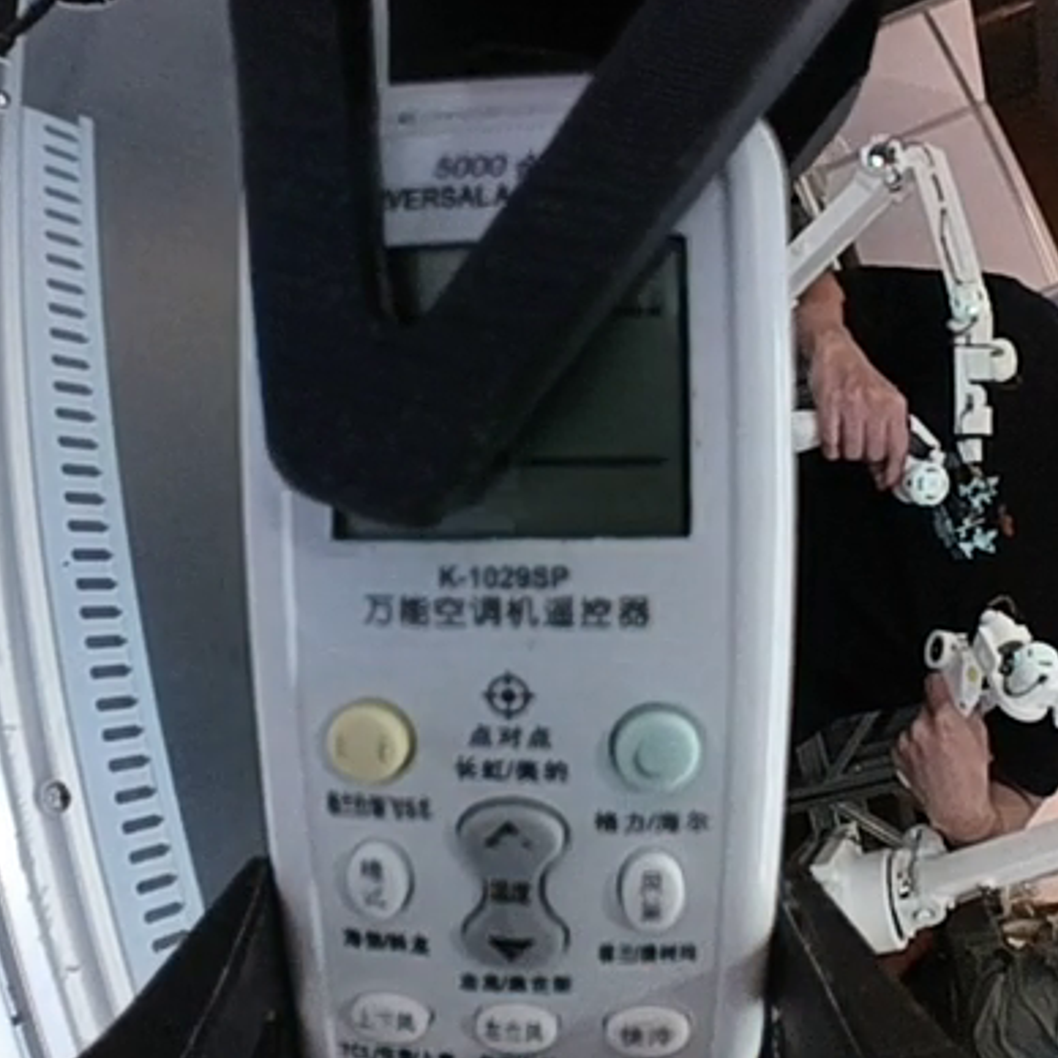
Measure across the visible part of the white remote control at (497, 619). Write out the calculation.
Physical span ≈ 4.6 cm
Edge pixels: (252, 625), (789, 613)
Span in the image = √((789 − 252)² + (625 − 613)²) = 537 px
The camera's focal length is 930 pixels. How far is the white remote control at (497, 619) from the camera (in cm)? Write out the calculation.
Distance from the camera = focal length × physical span / span in the image = 930 × 4.6 / 537 = 8.0 cm
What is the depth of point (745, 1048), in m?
0.076
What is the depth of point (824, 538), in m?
0.916
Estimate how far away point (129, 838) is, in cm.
28.6
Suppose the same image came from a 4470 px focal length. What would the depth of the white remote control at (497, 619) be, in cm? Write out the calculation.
Distance from the camera = focal length × physical span / span in the image = 4470 × 4.6 / 537 = 38.3 cm
